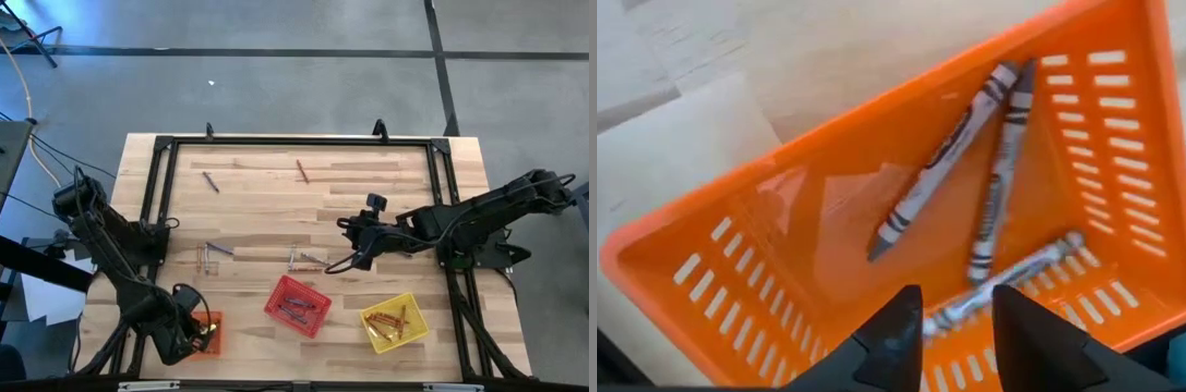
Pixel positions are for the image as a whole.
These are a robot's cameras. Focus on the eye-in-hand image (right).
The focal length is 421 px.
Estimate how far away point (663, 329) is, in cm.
11.4
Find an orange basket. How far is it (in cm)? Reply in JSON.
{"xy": [1128, 179], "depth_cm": 14.0}
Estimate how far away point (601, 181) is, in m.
0.149
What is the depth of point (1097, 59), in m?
0.123
